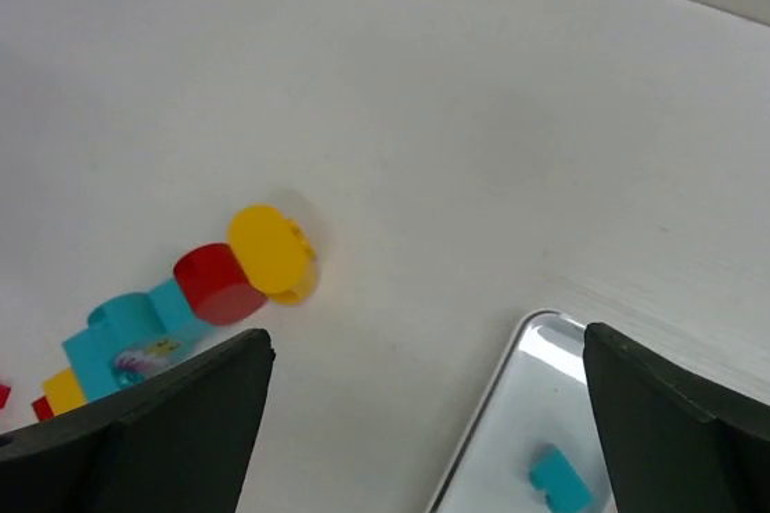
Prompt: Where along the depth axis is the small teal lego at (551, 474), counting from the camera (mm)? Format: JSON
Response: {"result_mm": 295}

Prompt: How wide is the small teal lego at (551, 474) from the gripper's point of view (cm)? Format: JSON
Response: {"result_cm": 2.0}

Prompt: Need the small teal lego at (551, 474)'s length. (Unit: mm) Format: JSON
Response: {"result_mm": 35}

